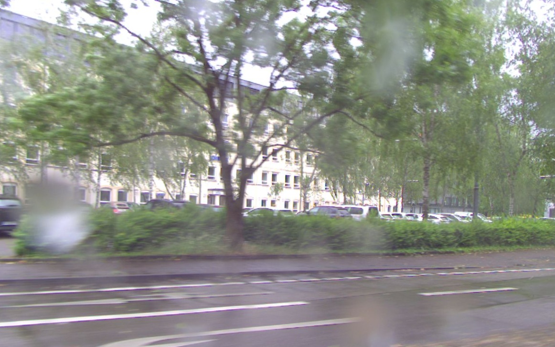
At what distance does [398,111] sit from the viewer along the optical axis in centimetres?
1409

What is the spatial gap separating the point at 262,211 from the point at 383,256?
4.53 m

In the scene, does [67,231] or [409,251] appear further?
[409,251]

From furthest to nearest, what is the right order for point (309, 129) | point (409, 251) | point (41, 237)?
point (409, 251), point (309, 129), point (41, 237)

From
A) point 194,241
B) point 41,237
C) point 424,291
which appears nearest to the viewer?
point 424,291

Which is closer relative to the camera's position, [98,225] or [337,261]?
[98,225]

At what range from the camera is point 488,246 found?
73.4 ft

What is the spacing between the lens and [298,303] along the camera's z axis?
16408mm

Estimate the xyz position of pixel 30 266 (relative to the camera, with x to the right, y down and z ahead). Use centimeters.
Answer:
(-645, 231, 1192)

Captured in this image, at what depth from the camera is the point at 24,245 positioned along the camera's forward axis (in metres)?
12.1

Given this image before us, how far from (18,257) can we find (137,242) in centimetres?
310

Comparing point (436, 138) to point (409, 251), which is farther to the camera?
point (436, 138)

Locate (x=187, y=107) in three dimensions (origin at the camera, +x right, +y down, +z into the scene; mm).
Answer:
(-2645, -1844, 13890)

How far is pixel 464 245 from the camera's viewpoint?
2198cm

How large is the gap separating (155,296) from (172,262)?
6.87 feet

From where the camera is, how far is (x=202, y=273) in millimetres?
11840

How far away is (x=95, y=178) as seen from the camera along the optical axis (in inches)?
1664

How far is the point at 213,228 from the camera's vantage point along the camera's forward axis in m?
15.5

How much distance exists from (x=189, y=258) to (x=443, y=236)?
1315 cm

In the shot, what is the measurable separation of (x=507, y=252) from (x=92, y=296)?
675 inches

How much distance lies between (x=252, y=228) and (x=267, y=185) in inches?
2161

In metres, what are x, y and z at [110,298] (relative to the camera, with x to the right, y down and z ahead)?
(-4.77, 3.39, 13.00)

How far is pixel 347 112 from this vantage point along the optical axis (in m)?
14.3
